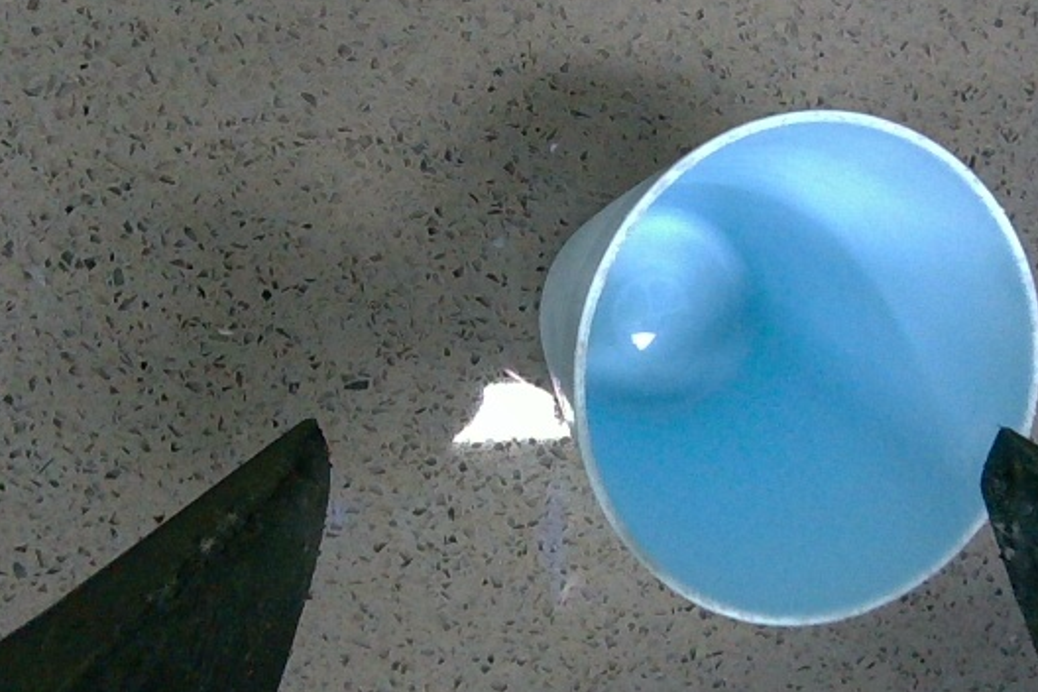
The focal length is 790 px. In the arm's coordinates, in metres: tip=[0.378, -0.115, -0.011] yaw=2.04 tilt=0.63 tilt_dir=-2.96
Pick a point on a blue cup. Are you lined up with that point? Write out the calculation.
Blue cup: at (767, 429)
Where the gripper would land if lowered vertically: (536, 414)
Error right in the picture ≈ 0.048 m
Error up in the picture ≈ -0.001 m
Picture right, in the arm's axes = (cos(yaw), sin(yaw)) = (cos(2.04), sin(2.04)) = (-0.452, 0.892)
Picture up, in the arm's axes = (-sin(yaw), cos(yaw)) = (-0.892, -0.452)
Move = error right × picture right + error up × picture up = 0.048 × (-0.452, 0.892) + (-0.001) × (-0.892, -0.452) = (-0.021, 0.043) m
New position = tip + move = (0.378, -0.115) + (-0.021, 0.043) = (0.357, -0.072) m
Length of the move = √((-0.021)² + 0.043²) = 0.048 m
Lined up (within 0.02 m)? 0.048 ≥ 0.02, so no
